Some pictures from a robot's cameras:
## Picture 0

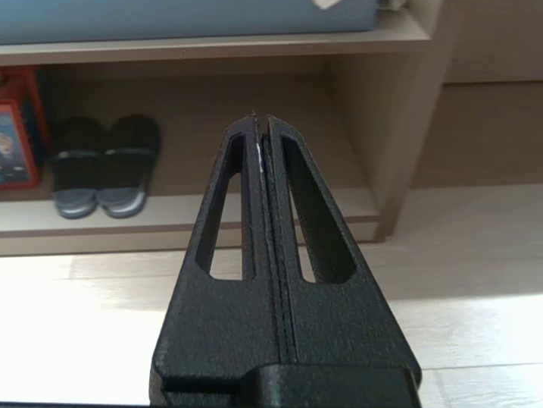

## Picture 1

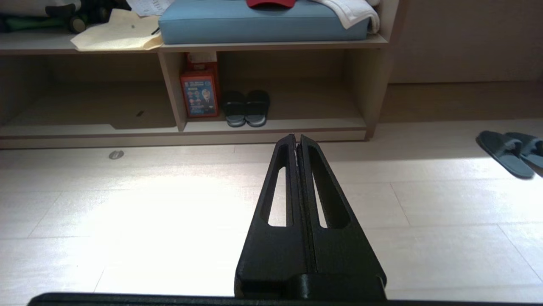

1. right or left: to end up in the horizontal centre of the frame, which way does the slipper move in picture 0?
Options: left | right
right
